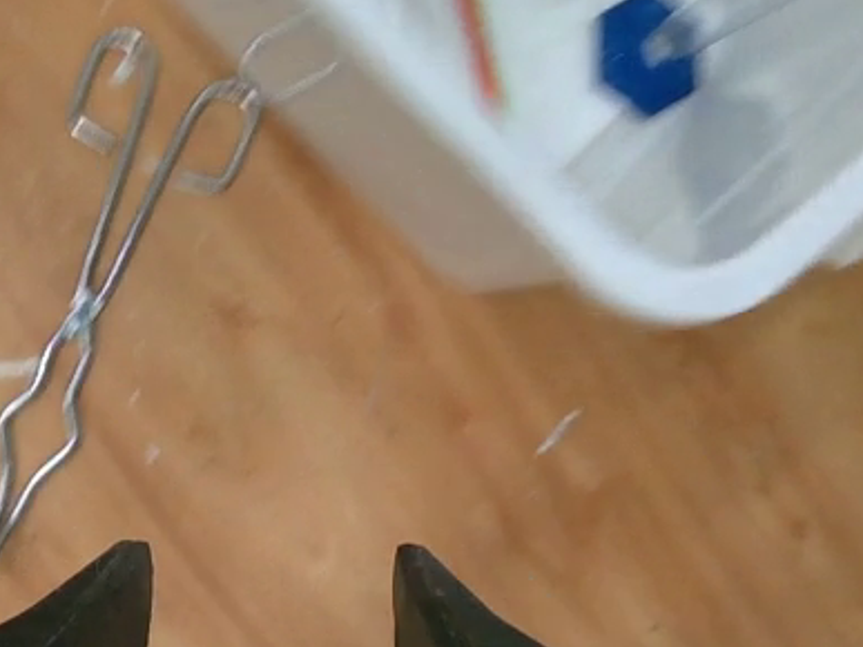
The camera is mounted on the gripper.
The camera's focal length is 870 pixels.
To push the white bin at pixel (x=837, y=110) aside, should the gripper travel along the left or right part of the frame?
Right.
For someone behind the camera facing the same way, is the metal tweezers at pixel (x=139, y=63) on their left-hand side?
Yes.
Would cropping away the left half of this picture keep the metal tweezers at pixel (x=139, y=63) in view?
No.
